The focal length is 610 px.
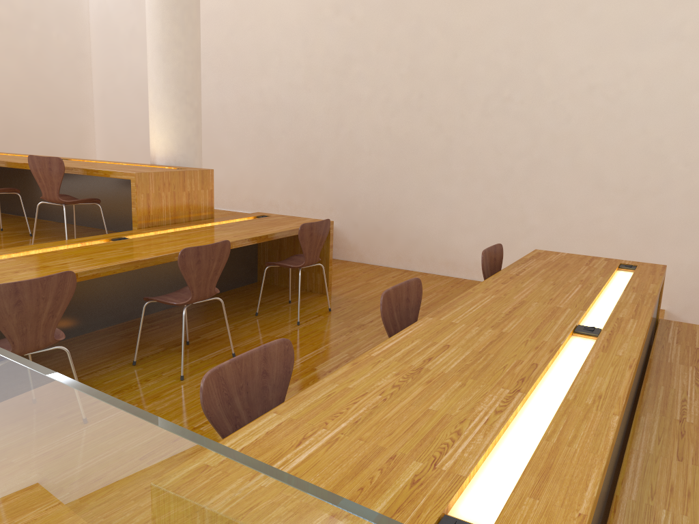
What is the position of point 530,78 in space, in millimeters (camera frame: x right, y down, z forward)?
(1523, -1546, 5105)

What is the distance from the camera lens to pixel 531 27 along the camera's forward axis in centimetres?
503

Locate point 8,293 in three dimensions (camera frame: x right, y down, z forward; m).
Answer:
(-1.28, 0.12, 2.27)

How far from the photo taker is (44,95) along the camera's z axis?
23.8 ft

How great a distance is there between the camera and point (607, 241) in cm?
501

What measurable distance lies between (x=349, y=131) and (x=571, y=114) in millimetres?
2109

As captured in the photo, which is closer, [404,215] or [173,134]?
[173,134]

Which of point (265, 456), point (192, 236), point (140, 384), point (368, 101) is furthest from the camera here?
point (368, 101)

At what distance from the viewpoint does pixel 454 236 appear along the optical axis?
5.67 metres

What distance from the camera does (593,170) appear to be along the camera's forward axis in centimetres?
497

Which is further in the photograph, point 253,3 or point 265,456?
point 253,3

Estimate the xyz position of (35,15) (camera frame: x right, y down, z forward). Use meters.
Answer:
(-3.64, -2.86, 7.02)

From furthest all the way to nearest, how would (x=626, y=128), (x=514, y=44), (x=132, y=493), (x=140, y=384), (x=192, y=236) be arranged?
(x=514, y=44) → (x=626, y=128) → (x=192, y=236) → (x=140, y=384) → (x=132, y=493)

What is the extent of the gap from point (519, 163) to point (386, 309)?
11.1 ft

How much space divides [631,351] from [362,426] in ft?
3.63

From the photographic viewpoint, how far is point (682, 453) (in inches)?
79.1

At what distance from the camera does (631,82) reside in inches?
186

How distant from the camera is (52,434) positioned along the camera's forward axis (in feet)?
4.23

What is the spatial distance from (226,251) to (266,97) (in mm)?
3575

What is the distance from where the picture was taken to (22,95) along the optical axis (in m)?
7.01

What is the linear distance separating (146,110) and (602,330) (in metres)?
6.51

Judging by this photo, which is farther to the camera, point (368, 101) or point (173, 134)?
point (368, 101)

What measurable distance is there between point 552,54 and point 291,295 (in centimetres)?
291
